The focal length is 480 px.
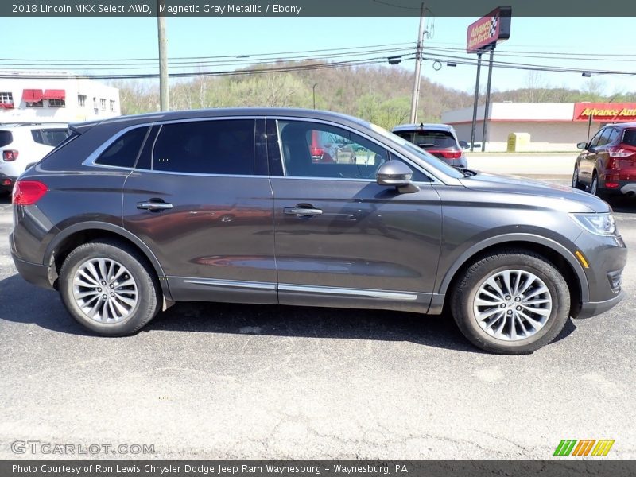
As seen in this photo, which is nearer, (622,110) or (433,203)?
(433,203)

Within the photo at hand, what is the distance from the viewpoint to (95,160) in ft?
13.1

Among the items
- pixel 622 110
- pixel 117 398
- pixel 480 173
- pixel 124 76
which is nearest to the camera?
pixel 117 398

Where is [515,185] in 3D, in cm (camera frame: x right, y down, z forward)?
(154, -41, 374)

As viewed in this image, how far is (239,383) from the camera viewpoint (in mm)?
3240

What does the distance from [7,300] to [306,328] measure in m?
3.14

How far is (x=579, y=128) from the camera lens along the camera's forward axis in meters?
52.7

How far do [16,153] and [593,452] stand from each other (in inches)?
504

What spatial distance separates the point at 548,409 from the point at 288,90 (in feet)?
244

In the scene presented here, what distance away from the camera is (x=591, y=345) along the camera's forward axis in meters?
3.82

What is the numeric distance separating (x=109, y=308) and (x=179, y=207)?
107 centimetres

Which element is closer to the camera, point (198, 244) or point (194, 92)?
point (198, 244)

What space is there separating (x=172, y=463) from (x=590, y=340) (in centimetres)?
332

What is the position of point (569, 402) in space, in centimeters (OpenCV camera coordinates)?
(159, 104, 302)

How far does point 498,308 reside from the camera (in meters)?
3.63

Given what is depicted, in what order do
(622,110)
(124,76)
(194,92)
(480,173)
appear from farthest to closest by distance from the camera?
1. (194,92)
2. (622,110)
3. (124,76)
4. (480,173)

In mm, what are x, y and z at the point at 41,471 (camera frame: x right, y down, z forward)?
(-1406, 1184, 2438)

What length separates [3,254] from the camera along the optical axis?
21.9 feet

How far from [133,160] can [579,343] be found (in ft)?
12.9

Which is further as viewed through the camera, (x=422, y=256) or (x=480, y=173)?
(x=480, y=173)

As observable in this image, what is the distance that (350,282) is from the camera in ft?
12.1

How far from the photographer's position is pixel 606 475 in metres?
2.41

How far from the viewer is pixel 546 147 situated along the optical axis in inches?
2048
